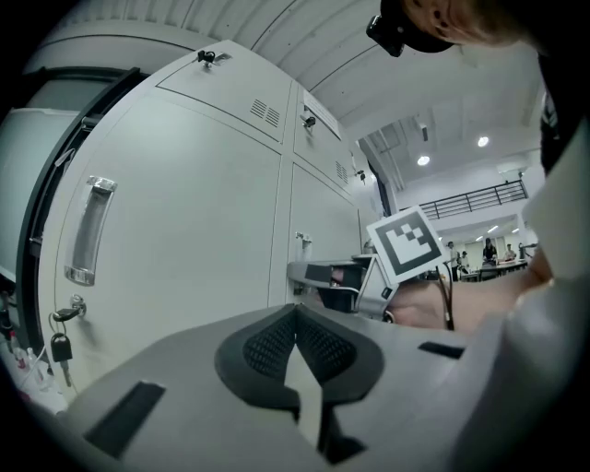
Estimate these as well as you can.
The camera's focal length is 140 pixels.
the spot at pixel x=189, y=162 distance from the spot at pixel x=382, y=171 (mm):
6317
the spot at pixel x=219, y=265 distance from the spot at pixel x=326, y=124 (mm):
568
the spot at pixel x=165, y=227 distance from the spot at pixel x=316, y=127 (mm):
473
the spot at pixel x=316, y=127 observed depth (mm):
375
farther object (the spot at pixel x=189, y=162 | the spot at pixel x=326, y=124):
spot at pixel x=326, y=124
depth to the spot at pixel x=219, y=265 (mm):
150
